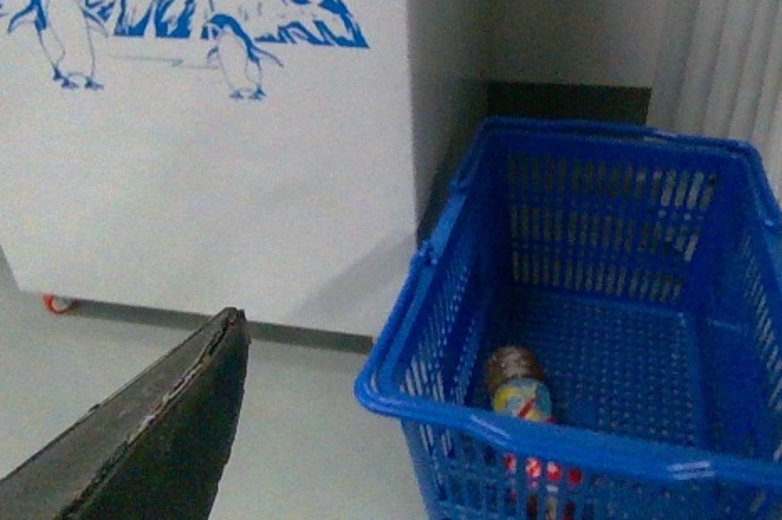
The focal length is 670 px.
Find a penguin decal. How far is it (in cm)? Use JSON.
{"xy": [237, 52], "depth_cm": 58.4}
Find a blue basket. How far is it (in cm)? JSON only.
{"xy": [611, 249], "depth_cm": 84.9}
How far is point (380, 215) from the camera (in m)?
0.656
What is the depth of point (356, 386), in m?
0.501
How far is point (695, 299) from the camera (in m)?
0.838
